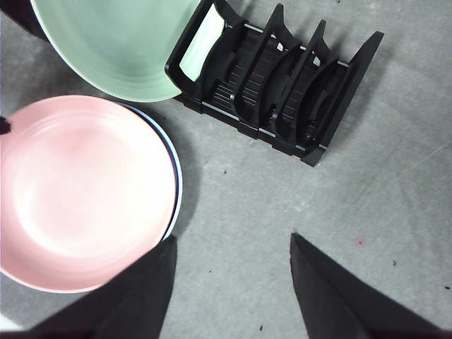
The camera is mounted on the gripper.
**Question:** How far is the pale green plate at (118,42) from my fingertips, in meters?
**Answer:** Roughly 0.27 meters.

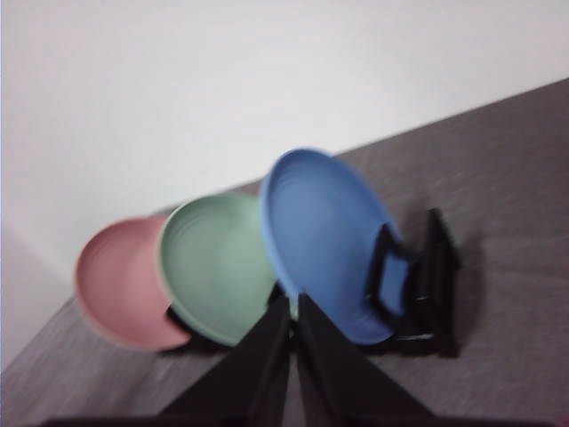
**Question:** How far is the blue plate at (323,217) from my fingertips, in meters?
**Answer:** Roughly 0.29 meters.

